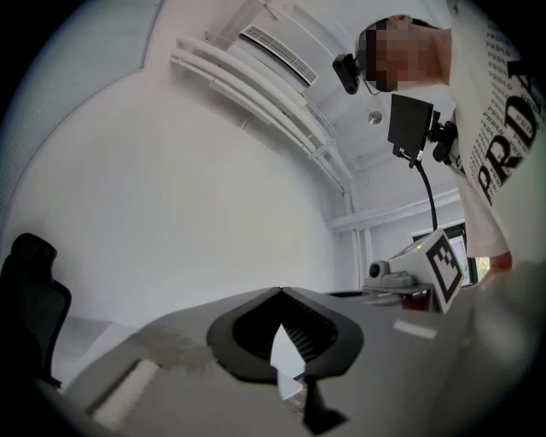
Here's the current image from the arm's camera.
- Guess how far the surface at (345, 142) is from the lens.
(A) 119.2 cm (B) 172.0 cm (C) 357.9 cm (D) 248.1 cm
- B
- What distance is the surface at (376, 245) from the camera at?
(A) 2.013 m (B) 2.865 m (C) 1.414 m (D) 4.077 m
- C
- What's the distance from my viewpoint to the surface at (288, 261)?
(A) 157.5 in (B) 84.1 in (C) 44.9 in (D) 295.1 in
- C
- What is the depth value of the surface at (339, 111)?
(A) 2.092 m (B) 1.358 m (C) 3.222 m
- B
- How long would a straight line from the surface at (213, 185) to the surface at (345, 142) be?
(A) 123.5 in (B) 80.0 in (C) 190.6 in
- B
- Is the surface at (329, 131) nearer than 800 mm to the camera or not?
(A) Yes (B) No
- B
